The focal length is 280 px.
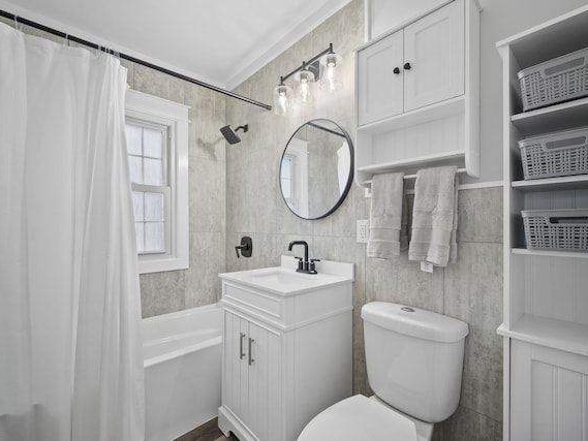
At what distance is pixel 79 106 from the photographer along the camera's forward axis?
59.3 inches

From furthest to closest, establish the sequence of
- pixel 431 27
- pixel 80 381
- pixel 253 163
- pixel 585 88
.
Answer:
1. pixel 253 163
2. pixel 80 381
3. pixel 431 27
4. pixel 585 88

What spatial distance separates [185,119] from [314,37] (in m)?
1.32

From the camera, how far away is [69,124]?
1467mm

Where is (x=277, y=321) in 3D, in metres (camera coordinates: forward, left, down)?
(1.34, 0.08, 0.48)

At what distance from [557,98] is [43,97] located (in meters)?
2.11

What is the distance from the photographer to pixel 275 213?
2192mm

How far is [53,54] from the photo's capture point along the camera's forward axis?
1.44 m

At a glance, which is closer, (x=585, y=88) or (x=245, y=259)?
(x=585, y=88)

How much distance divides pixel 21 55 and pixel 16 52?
2cm

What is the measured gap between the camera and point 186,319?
2425 mm

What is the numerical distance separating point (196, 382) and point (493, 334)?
5.68ft

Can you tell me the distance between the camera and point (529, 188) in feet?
3.16

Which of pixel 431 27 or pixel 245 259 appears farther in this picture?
pixel 245 259

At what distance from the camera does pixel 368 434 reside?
1.01m

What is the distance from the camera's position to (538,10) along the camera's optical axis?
1.03m

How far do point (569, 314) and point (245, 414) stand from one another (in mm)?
1546

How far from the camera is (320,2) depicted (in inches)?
69.8

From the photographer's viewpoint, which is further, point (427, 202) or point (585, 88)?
point (427, 202)

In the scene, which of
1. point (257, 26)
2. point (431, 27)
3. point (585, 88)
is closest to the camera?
point (585, 88)

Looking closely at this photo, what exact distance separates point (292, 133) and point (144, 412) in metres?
1.91

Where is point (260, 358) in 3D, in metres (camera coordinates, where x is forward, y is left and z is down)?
(1.45, 0.17, 0.70)

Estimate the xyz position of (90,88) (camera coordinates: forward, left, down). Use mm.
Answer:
(1531, 1079, -701)
